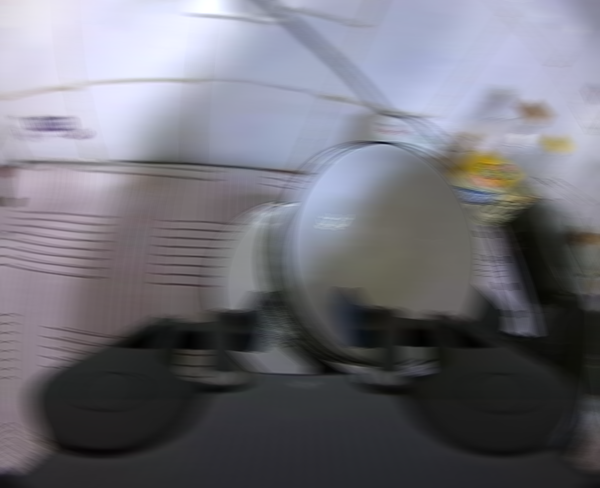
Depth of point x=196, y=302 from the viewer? Approx. 273mm.
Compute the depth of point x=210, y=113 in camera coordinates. Approx. 300mm.
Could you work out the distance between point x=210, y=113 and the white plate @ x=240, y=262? Approx. 182mm.
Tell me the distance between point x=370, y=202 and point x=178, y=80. Approx. 242mm.
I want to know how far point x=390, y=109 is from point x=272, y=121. Approx. 153mm.
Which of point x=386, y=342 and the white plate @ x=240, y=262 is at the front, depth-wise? Point x=386, y=342.
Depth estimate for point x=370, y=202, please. Approx. 178mm.
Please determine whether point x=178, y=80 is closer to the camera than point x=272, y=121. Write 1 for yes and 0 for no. 1
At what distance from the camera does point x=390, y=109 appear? Approx. 328mm.
